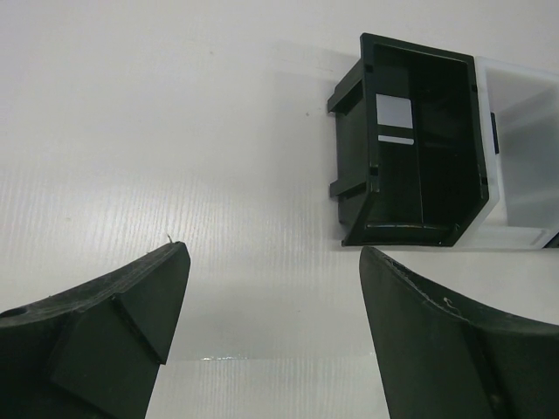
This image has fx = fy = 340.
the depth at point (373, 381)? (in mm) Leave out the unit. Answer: 321
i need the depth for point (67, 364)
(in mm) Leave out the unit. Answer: 68
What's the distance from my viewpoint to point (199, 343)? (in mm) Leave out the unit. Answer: 288
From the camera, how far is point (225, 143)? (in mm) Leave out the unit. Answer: 321
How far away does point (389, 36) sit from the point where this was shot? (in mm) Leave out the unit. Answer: 388
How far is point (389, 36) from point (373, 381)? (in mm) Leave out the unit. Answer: 368
